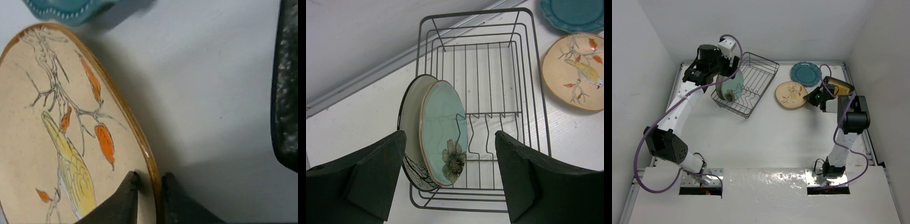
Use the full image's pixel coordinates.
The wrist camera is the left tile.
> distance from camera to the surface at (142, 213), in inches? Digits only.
5.5
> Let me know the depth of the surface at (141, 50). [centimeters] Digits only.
14.9
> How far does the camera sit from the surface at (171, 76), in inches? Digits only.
5.4
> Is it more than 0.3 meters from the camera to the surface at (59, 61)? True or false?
false
